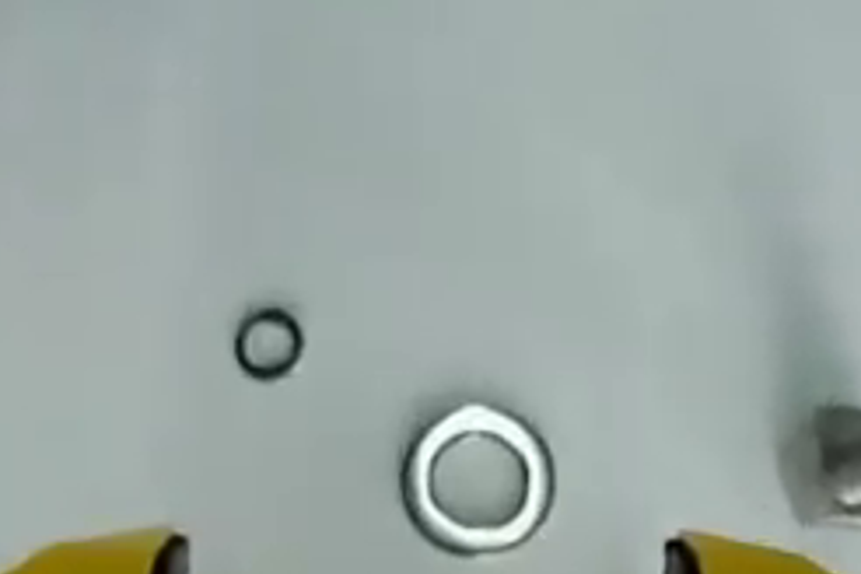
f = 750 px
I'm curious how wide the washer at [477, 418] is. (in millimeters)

About 34 mm across.

